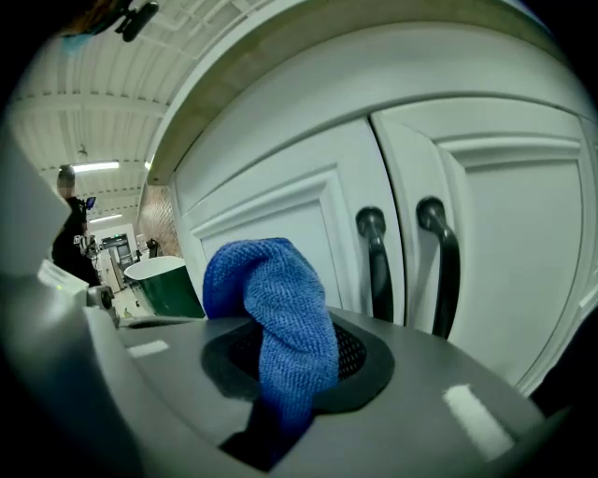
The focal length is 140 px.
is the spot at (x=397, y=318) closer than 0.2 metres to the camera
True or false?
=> True
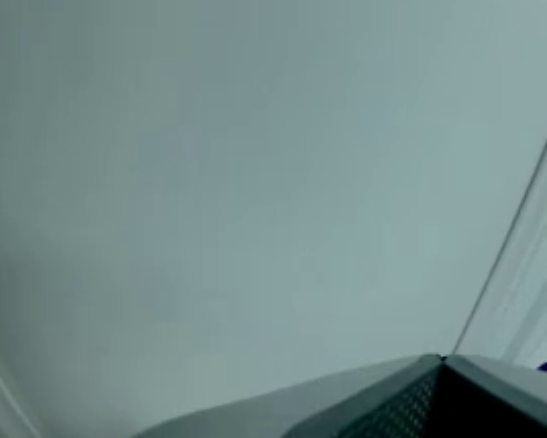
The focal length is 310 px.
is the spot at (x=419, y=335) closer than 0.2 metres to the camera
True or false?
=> True
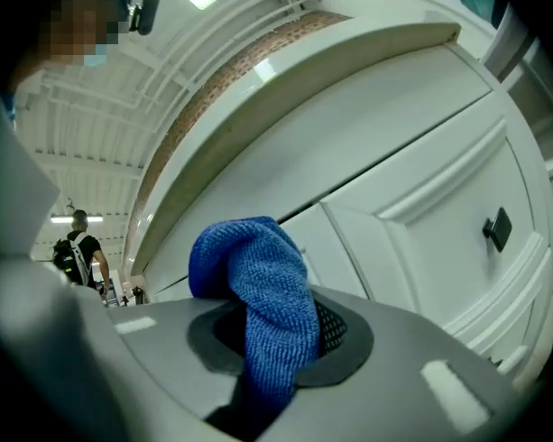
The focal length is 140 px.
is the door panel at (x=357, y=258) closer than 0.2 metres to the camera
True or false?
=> True
